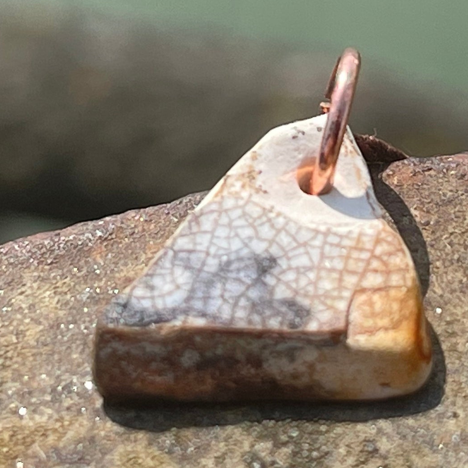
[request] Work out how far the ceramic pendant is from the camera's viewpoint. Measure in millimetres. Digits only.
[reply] 81
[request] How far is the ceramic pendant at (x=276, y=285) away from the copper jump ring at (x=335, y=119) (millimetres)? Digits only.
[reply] 12
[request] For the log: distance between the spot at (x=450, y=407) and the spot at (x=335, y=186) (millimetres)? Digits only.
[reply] 17
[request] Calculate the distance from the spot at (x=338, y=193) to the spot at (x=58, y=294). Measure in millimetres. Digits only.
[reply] 22
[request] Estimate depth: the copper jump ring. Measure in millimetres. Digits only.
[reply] 84
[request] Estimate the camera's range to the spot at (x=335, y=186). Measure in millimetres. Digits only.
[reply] 86
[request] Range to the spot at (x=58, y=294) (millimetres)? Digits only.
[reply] 91
